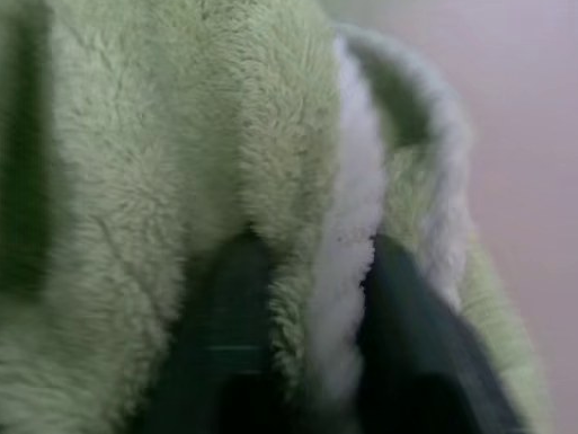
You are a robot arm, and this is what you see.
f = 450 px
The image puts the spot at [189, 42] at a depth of nine centimetres.
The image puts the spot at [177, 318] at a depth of seven centimetres.
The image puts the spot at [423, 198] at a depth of eight centimetres.
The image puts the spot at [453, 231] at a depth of eight centimetres.
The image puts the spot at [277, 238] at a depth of eight centimetres.
